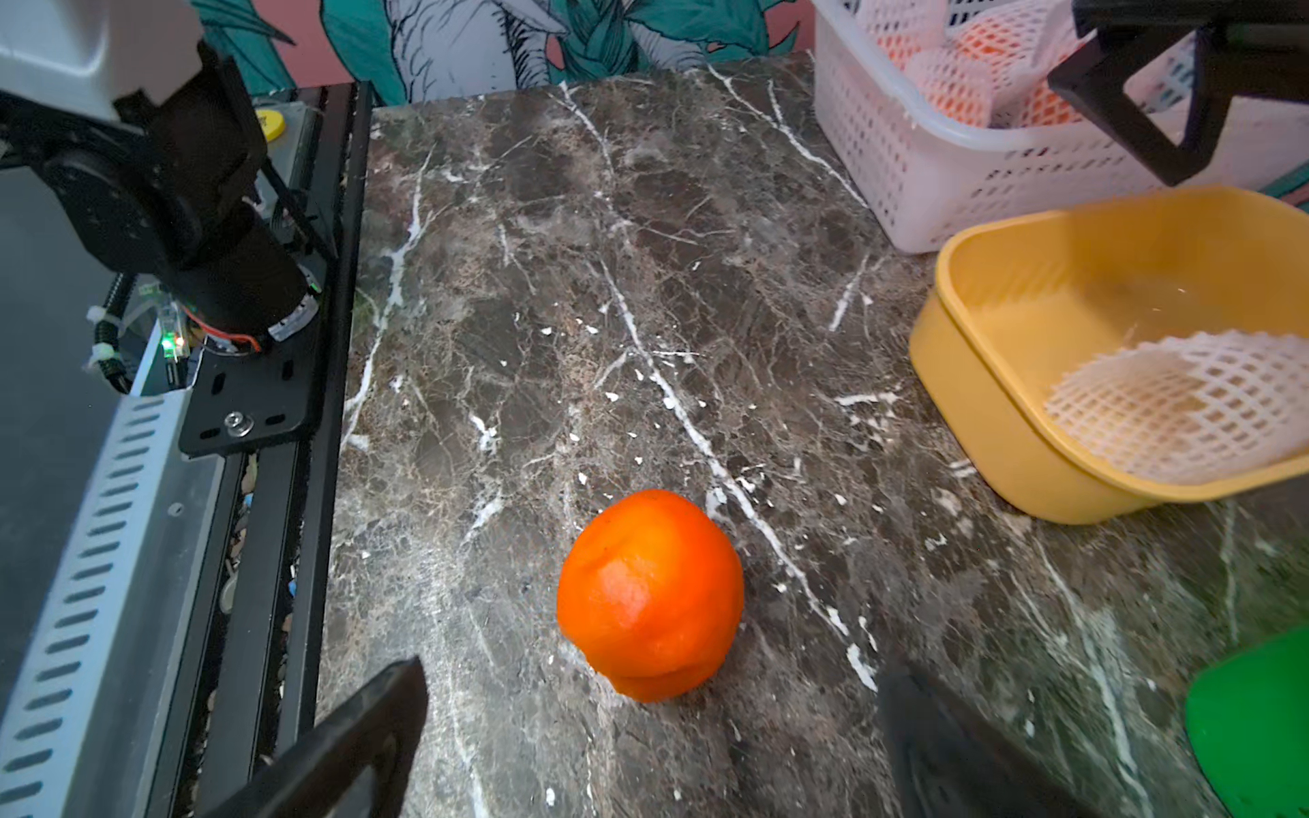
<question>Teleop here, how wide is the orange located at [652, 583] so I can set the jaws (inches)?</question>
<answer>2.7</answer>
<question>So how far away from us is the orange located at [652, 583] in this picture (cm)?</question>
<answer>16.7</answer>
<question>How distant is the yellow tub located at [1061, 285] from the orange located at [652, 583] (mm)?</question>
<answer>357</answer>
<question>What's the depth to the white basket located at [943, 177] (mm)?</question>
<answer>279</answer>
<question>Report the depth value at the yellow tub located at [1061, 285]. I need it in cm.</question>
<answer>32.1</answer>
